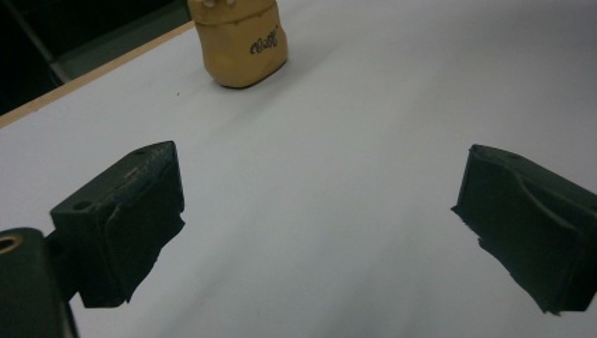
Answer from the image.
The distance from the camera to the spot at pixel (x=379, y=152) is twenty centimetres.
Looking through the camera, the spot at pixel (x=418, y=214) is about sixteen centimetres away.
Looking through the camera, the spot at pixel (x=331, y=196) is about eighteen centimetres away.
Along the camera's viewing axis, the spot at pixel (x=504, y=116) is twenty centimetres out.
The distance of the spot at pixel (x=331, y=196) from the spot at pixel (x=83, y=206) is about thirteen centimetres.
